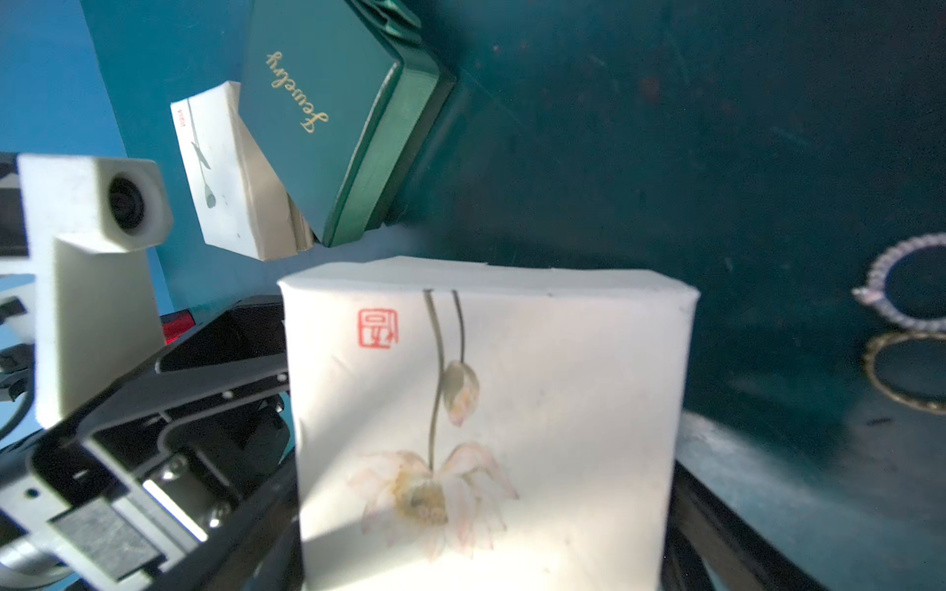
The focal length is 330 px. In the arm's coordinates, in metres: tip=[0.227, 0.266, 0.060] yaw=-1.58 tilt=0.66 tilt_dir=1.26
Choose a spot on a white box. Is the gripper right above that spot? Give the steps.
White box: at (537, 508)
Where the gripper would land: (488, 478)
Gap right in the image ≈ 0.020 m
Gap up in the image ≈ 0.015 m (measured in the arm's xy plane; from this camera angle, the point appears below the landing spot)
Image right, in the arm's axes = (cos(yaw), sin(yaw)) = (cos(-1.58), sin(-1.58)) = (-0.009, -1.000)
Image up, in the arm's axes = (-sin(yaw), cos(yaw)) = (1.000, -0.009)
Move = gap right · image right + gap up · image up = 0.020 · (-0.009, -1.000) + 0.015 · (1.000, -0.009) = (0.015, -0.020) m
Goal = tip + move = (0.227, 0.266) + (0.015, -0.020) = (0.242, 0.246) m
Distance to move = √(0.015² + (-0.020)²) = 0.025 m
Lined up (within 0.02 m)? 0.025 ≥ 0.02, so no
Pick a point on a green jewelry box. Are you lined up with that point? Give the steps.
Green jewelry box: at (346, 87)
Where the gripper would land: (488, 478)
Gap right in the image ≈ -0.071 m
Gap up in the image ≈ 0.105 m
Image right, in the arm's axes = (cos(yaw), sin(yaw)) = (cos(-1.58), sin(-1.58)) = (-0.009, -1.000)
Image up, in the arm's axes = (-sin(yaw), cos(yaw)) = (1.000, -0.009)
Move = gap right · image right + gap up · image up = -0.071 · (-0.009, -1.000) + 0.105 · (1.000, -0.009) = (0.106, 0.070) m
Goal = tip + move = (0.227, 0.266) + (0.106, 0.070) = (0.333, 0.336) m
Distance to move = √(0.106² + 0.070²) = 0.127 m
Lined up (within 0.02 m)? 0.127 ≥ 0.02, so no
